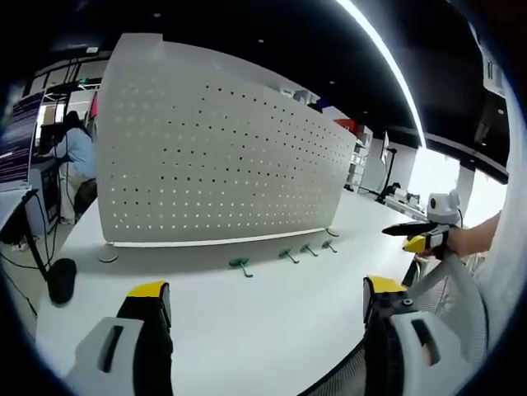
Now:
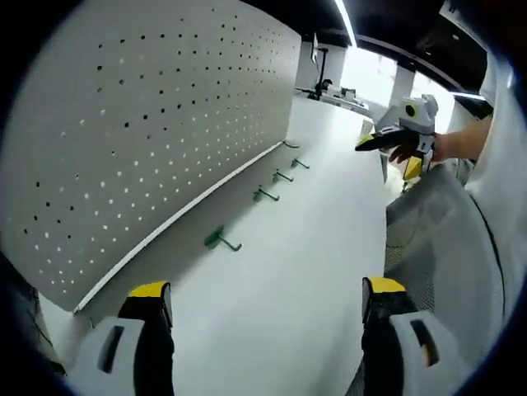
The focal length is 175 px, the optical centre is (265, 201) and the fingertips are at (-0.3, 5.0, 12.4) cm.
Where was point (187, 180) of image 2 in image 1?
[228, 222]
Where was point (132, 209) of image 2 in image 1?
[183, 218]
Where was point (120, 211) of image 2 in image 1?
[175, 213]
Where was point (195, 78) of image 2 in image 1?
[251, 154]
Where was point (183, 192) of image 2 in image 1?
[222, 229]
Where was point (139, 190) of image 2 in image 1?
[193, 209]
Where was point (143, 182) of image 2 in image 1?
[198, 206]
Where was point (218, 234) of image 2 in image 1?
[241, 263]
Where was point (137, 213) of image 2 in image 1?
[185, 222]
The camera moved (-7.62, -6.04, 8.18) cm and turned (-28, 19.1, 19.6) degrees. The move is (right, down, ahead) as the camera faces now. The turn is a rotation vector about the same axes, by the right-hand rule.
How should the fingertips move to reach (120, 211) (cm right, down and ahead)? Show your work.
In image 1: (175, 213)
Lens distortion: too large to triangulate
Depth ≈ 17.0 cm
Right of the camera ≈ -19.1 cm
Down from the camera ≈ 1.3 cm
From the fingertips = (right, down, depth) - fingertips = (-19.1, 1.3, 17.0) - (-0.3, 5.0, 12.4) = (-18.8, -3.7, 4.6) cm
Between the fingers? no
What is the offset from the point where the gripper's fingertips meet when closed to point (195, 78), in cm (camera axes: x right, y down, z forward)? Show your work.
In image 1: (251, 154)
Lens distortion: too large to triangulate
Depth ≈ 18.4 cm
Right of the camera ≈ -9.8 cm
Down from the camera ≈ -17.1 cm
From the fingertips = (right, down, depth) - fingertips = (-9.8, -17.1, 18.4) - (-0.3, 5.0, 12.4) = (-9.5, -22.1, 6.0) cm
Between the fingers? no
